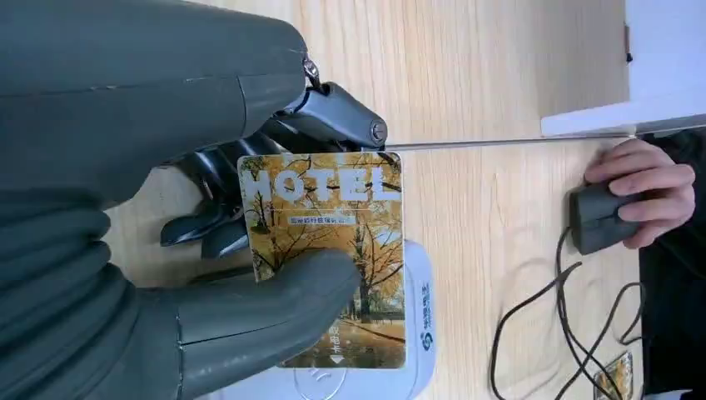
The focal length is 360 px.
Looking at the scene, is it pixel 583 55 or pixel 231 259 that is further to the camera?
pixel 583 55

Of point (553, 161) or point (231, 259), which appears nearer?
point (231, 259)

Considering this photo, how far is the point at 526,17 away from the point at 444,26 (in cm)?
9.5

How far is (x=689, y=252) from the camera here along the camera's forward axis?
55.3cm

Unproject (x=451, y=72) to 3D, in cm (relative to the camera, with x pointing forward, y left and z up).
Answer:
(22.8, -6.0, 8.3)

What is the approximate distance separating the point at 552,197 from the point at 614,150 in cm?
9.8

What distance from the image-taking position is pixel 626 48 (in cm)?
37.6

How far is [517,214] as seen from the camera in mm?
271

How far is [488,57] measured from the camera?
0.814 feet

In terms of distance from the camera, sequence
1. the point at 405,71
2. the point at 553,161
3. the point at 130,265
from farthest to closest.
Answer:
1. the point at 553,161
2. the point at 405,71
3. the point at 130,265

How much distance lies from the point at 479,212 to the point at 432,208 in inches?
1.84

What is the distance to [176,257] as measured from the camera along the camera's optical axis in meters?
0.145

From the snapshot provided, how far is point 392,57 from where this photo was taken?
0.659ft

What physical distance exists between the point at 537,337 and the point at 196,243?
273 mm

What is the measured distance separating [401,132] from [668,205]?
25.7 cm

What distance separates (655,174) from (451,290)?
0.704ft

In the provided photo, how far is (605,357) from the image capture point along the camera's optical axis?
35.9 cm

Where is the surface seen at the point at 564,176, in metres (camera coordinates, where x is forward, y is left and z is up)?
(0.309, -0.180, 0.022)

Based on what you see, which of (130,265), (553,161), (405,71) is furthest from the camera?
(553,161)

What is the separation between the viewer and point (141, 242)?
138 mm

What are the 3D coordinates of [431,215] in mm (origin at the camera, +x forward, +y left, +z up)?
(220, -45, -9)

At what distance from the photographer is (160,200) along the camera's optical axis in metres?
0.141

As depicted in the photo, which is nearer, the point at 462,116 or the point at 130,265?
the point at 130,265
